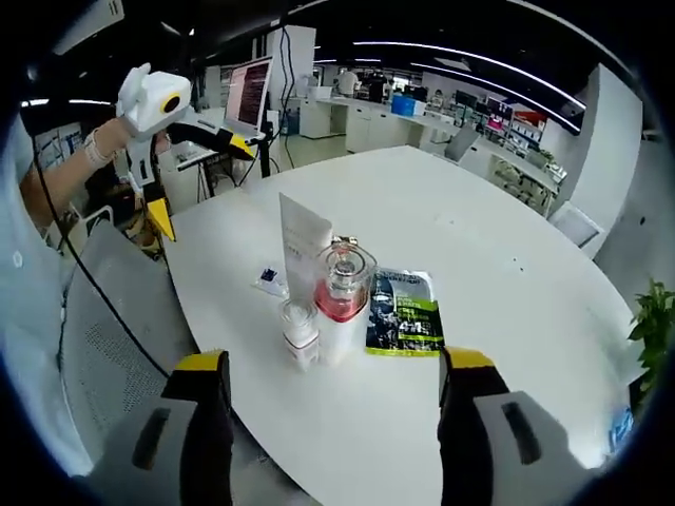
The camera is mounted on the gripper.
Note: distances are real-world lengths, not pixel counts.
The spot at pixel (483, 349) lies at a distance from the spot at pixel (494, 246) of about 30 centimeters.
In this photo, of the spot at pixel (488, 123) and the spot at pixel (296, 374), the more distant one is the spot at pixel (488, 123).
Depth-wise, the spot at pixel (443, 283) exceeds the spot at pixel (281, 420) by 17 centimeters.
